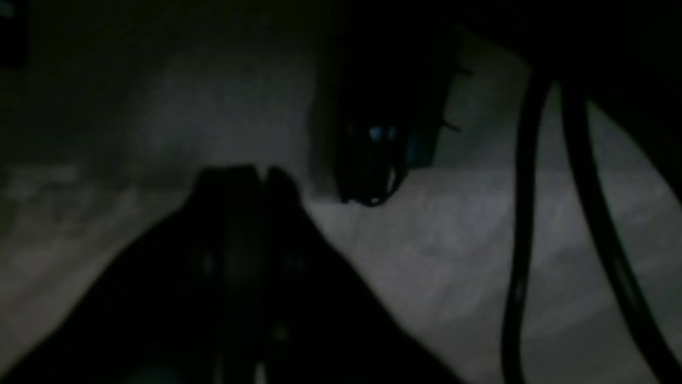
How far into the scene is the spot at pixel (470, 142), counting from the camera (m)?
About 0.800 m.
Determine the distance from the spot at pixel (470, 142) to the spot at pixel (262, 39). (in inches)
roughly 12.6 in
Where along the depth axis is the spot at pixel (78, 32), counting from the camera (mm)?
Estimated at 629 mm.
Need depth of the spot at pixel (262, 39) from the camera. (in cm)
The depth is 66.8 cm.
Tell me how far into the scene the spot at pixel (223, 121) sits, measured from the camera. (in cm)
Somewhere near 71.9 cm.
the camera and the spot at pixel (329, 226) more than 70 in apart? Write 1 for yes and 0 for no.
0
